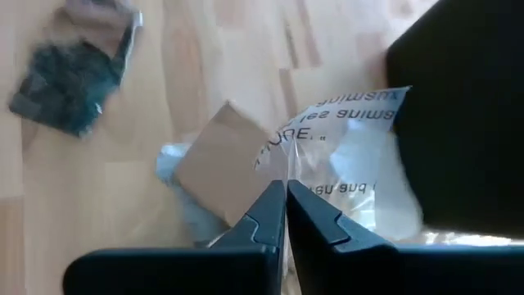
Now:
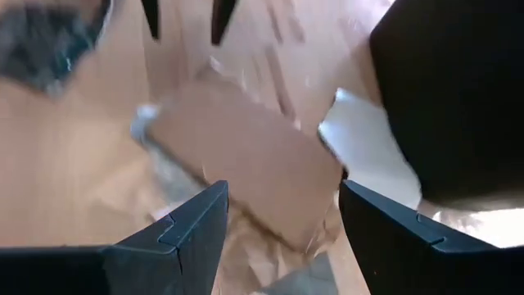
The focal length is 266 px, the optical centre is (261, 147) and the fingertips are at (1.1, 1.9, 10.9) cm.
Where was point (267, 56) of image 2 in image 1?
[281, 82]
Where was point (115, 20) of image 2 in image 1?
[136, 53]
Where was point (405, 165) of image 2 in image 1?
[408, 193]
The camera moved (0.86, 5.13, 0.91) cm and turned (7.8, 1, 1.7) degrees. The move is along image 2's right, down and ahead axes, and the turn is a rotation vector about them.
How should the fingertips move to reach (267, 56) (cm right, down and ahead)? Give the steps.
Same point in image 1: (281, 82)
Lens distortion: small
Without the rotation = (281, 82) rotated by (-7.8, -1, -1.7) degrees = (275, 119)
Shift in y = 119 - 56 = 63 px
Pixels from centre = 119 - 147 = -28 px
Depth = (focal length × move down - pixels from centre × move ahead) / shift = (266 × 5.13 - (-28) × 0.91) / 63 = (1364.58 - (-25.48)) / 63 = 1390.06 / 63 = 22.1 cm
Right of the camera = (x - centre x) × depth / focal length = (267 - 261) × 22.1 / 266 = 0.5 cm
Down from the camera = (y - centre y) × depth / focal length = (56 - 147) × 22.1 / 266 = -7.6 cm
From the fingertips = (right, down, depth) - fingertips = (0.5, -7.6, 22.1) - (1.1, 1.9, 10.9) = (-0.6, -9.5, 11.2) cm
Between the fingers? no
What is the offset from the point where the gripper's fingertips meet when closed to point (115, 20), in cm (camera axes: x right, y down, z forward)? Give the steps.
Same point in image 1: (136, 53)
Lens distortion: small
Without the rotation = (136, 53) rotated by (-7.8, -1, -1.7) degrees = (133, 95)
Shift in y = 95 - 20 = 75 px
Pixels from centre = 95 - 147 = -52 px
Depth = (focal length × move down - pixels from centre × move ahead) / shift = (266 × 5.13 - (-52) × 0.91) / 75 = (1364.58 - (-47.32)) / 75 = 1411.9 / 75 = 18.8 cm
Right of the camera = (x - centre x) × depth / focal length = (115 - 261) × 18.8 / 266 = -10.3 cm
Down from the camera = (y - centre y) × depth / focal length = (20 - 147) × 18.8 / 266 = -9.0 cm
From the fingertips = (right, down, depth) - fingertips = (-10.3, -9.0, 18.8) - (1.1, 1.9, 10.9) = (-11.4, -10.9, 7.9) cm
Between the fingers? no
